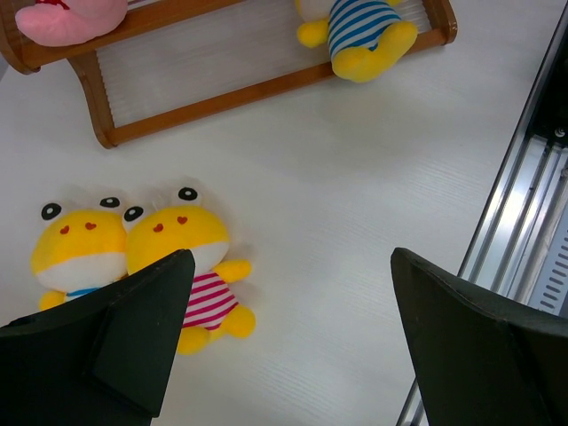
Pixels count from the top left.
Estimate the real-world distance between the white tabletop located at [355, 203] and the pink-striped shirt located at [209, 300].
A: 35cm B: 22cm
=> B: 22cm
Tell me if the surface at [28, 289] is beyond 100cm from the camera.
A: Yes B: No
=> B: No
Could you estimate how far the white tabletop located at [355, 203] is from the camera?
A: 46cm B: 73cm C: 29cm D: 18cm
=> A: 46cm
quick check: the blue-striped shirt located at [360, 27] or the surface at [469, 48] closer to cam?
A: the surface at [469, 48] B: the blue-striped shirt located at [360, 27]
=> B: the blue-striped shirt located at [360, 27]
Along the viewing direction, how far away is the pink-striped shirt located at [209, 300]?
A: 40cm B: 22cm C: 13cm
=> A: 40cm
